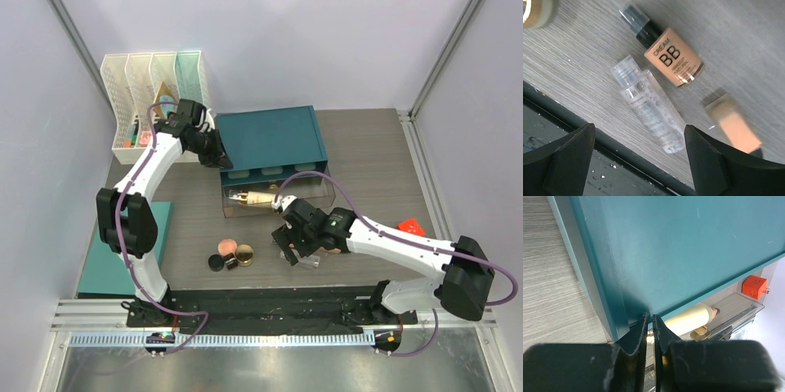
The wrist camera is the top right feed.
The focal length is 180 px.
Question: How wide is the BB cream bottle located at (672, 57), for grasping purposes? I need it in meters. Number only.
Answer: 0.035

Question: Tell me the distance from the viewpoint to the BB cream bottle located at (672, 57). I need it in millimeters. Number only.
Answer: 167

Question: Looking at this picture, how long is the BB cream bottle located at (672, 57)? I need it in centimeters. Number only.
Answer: 9.2

